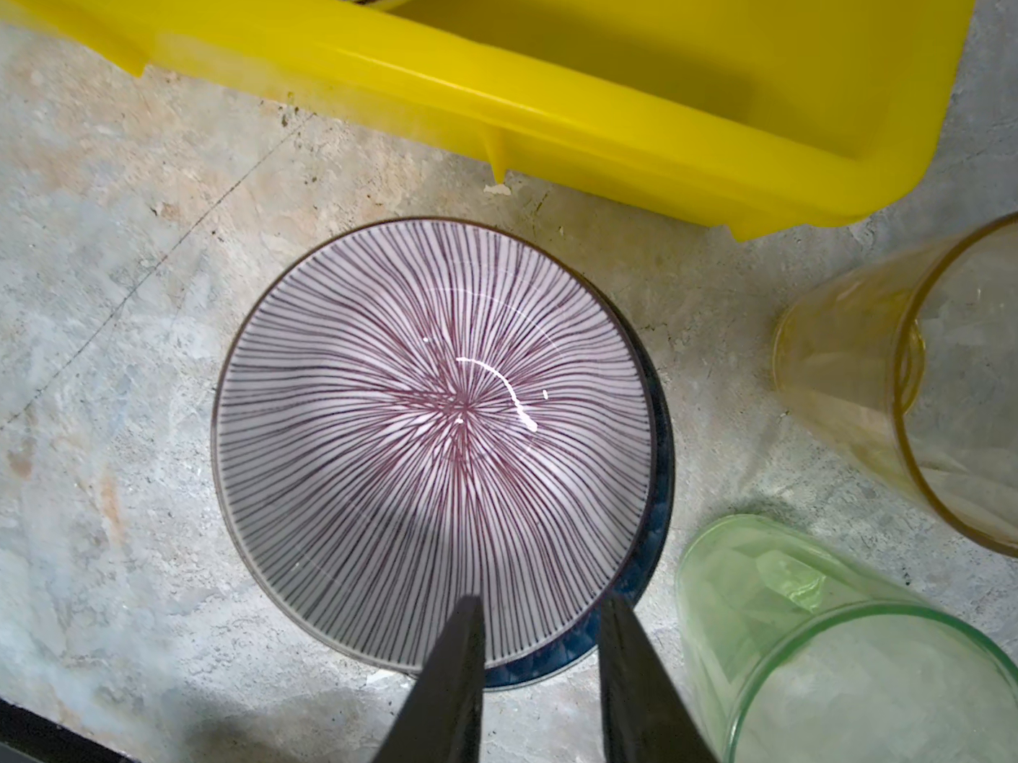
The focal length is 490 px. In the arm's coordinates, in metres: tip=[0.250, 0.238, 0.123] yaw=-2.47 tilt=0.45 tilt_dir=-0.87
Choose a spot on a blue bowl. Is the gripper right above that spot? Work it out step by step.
Blue bowl: at (658, 518)
Where the gripper would land: (537, 503)
Error right in the image ≈ 0.032 m
Error up in the image ≈ 0.007 m (measured parallel to the ground, though from here the point appears below the landing spot)
Image right, in the arm's axes = (cos(yaw), sin(yaw)) = (cos(-2.47), sin(-2.47)) = (-0.783, -0.622)
Image up, in the arm's axes = (-sin(yaw), cos(yaw)) = (0.622, -0.783)
Move = error right * image right + error up * image up = 0.032 * (-0.783, -0.622) + 0.007 * (0.622, -0.783) = (-0.021, -0.025) m
New position = tip + move = (0.250, 0.238) + (-0.021, -0.025) = (0.229, 0.213) m
Distance to move = sqrt((-0.021)^2 + (-0.025)^2) = 0.033 m
Lined up (within 0.02 m)? 0.033 >= 0.02, so no
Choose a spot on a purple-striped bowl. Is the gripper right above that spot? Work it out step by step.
Purple-striped bowl: at (434, 435)
Where the gripper would land: (537, 503)
Error right in the image ≈ -0.036 m
Error up in the image ≈ 0.019 m
Image right, in the arm's axes = (cos(yaw), sin(yaw)) = (cos(-2.47), sin(-2.47)) = (-0.783, -0.622)
Image up, in the arm's axes = (-sin(yaw), cos(yaw)) = (0.622, -0.783)
Move = error right * image right + error up * image up = -0.036 * (-0.783, -0.622) + 0.019 * (0.622, -0.783) = (0.040, 0.008) m
New position = tip + move = (0.250, 0.238) + (0.040, 0.008) = (0.290, 0.246) m
Distance to move = sqrt(0.040^2 + 0.008^2) = 0.041 m
Lined up (within 0.02 m)? 0.041 >= 0.02, so no
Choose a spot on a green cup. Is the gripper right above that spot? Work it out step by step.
Green cup: at (840, 667)
Where the gripper would land: (537, 503)
Error right in the image ≈ 0.076 m
Error up in the image ≈ -0.028 m
Image right, in the arm's axes = (cos(yaw), sin(yaw)) = (cos(-2.47), sin(-2.47)) = (-0.783, -0.622)
Image up, in the arm's axes = (-sin(yaw), cos(yaw)) = (0.622, -0.783)
Move = error right * image right + error up * image up = 0.076 * (-0.783, -0.622) + (-0.028) * (0.622, -0.783) = (-0.077, -0.025) m
New position = tip + move = (0.250, 0.238) + (-0.077, -0.025) = (0.173, 0.213) m
Distance to move = sqrt((-0.077)^2 + (-0.025)^2) = 0.081 m
Lined up (within 0.02 m)? 0.081 >= 0.02, so no
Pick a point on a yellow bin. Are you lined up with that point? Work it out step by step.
Yellow bin: at (576, 107)
Where the gripper would land: (537, 503)
Error right in the image ≈ 0.010 m
Error up in the image ≈ 0.101 m
Image right, in the arm's axes = (cos(yaw), sin(yaw)) = (cos(-2.47), sin(-2.47)) = (-0.783, -0.622)
Image up, in the arm's axes = (-sin(yaw), cos(yaw)) = (0.622, -0.783)
Move = error right * image right + error up * image up = 0.010 * (-0.783, -0.622) + 0.101 * (0.622, -0.783) = (0.055, -0.085) m
New position = tip + move = (0.250, 0.238) + (0.055, -0.085) = (0.305, 0.153) m
Distance to move = sqrt(0.055^2 + (-0.085)^2) = 0.101 m
Lined up (within 0.02 m)? 0.101 >= 0.02, so no
